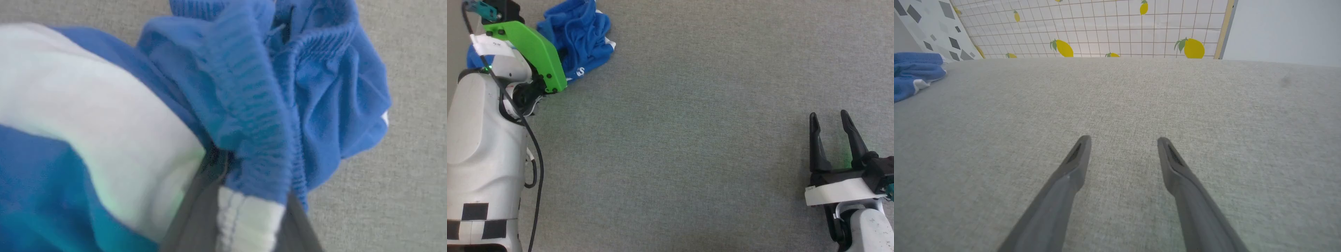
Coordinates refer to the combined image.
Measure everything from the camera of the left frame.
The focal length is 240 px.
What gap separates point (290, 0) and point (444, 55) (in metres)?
0.122

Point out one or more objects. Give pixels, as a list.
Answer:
- gathered waistband (246, 113)
- garment (333, 89)

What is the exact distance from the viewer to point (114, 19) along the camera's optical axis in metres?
0.156

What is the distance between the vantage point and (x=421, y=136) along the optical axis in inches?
6.01

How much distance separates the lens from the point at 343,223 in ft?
0.474

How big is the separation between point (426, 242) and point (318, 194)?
3.13 inches

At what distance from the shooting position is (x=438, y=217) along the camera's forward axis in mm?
149

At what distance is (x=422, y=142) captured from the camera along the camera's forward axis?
152mm

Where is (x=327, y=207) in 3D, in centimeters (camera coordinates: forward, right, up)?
(14.5, 6.2, -4.9)

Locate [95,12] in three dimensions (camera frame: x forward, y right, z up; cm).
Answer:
(15.7, -8.5, 7.5)

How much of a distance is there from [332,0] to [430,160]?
0.121 meters

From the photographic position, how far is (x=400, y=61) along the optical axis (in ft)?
0.517

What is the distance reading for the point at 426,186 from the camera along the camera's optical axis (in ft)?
0.491

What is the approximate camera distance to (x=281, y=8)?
0.139m

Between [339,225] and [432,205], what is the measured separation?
66mm
